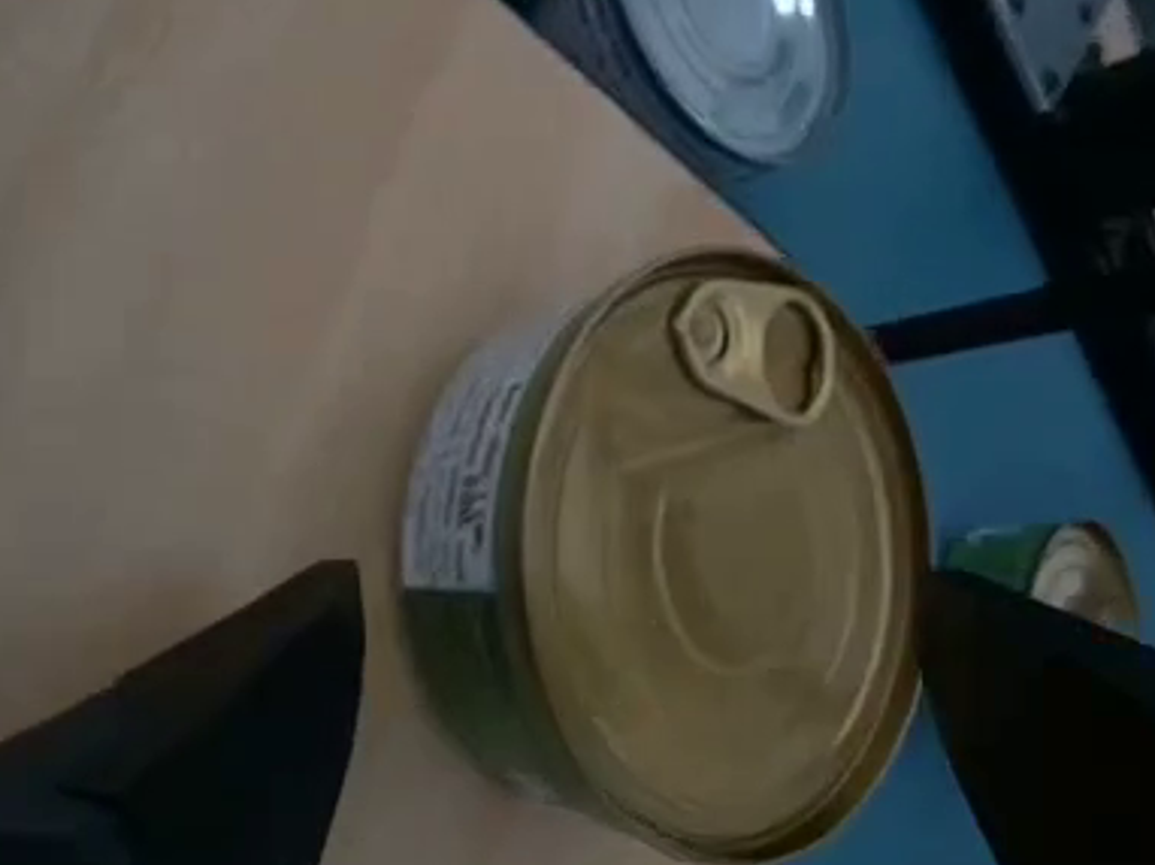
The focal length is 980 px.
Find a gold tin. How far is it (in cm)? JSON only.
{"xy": [684, 567], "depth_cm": 13.4}
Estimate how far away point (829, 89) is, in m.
0.248
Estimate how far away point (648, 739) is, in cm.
12.6
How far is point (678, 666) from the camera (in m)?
0.132
